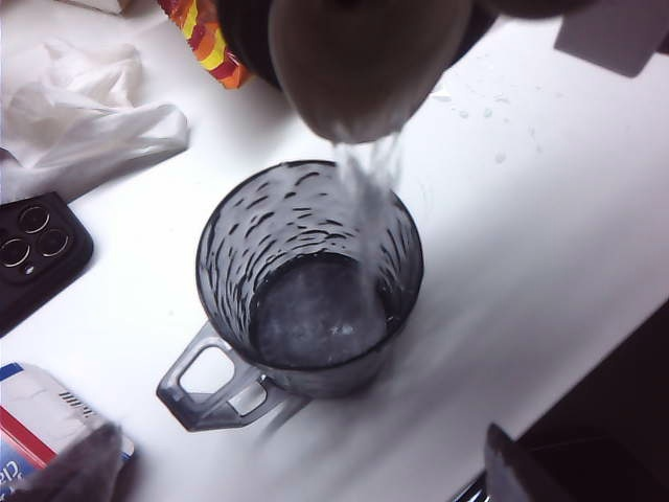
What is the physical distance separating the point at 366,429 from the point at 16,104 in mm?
259

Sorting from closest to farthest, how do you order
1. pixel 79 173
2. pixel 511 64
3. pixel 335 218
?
1. pixel 335 218
2. pixel 79 173
3. pixel 511 64

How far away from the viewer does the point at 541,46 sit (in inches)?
12.70

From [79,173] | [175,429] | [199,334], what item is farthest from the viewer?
[79,173]

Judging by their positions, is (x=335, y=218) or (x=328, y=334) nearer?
(x=335, y=218)

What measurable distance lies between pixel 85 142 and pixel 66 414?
0.145 metres

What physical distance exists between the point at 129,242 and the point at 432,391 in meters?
0.184

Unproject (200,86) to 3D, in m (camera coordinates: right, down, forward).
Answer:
(-0.094, -0.109, 0.312)

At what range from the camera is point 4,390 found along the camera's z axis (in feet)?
0.709

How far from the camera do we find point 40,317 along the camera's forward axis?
251mm

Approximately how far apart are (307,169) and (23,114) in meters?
0.197

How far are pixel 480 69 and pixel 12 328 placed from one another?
1.037 ft

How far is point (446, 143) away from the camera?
11.51 inches

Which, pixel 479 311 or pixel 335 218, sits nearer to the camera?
pixel 335 218

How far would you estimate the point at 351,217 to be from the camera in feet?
0.677

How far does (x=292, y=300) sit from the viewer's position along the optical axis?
24.6cm

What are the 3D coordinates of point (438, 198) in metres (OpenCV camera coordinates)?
(0.056, -0.032, 0.278)

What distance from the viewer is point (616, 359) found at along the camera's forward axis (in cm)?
24.1

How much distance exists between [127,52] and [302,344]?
0.748ft

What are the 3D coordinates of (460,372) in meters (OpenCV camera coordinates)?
(0.059, 0.060, 0.238)

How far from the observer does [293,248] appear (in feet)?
0.753

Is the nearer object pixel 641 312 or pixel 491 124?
pixel 641 312

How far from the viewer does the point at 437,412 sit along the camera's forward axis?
23.1 centimetres
